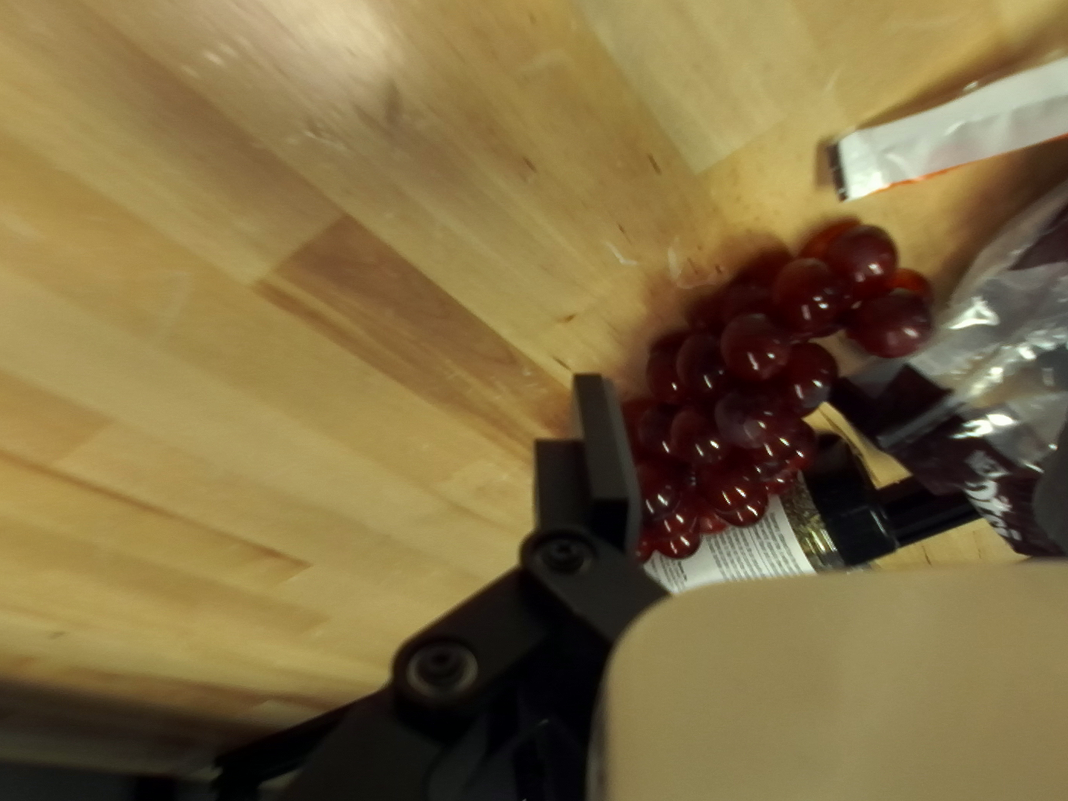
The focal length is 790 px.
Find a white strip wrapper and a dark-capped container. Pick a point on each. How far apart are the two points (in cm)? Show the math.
White strip wrapper: at (1032, 112), depth ≈ 18.7 cm
Dark-capped container: at (738, 552), depth ≈ 28.6 cm
Offset in the image plane ≈ 12.9 cm
Depth offset = 28.6 − 18.7 = 9.9 cm
Distance = √(offset in the image plane² + depth offset²) = √(12.9² + 9.9²) = 16.3 cm
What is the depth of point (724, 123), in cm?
18.3
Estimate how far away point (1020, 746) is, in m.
0.062
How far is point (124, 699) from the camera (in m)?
0.417
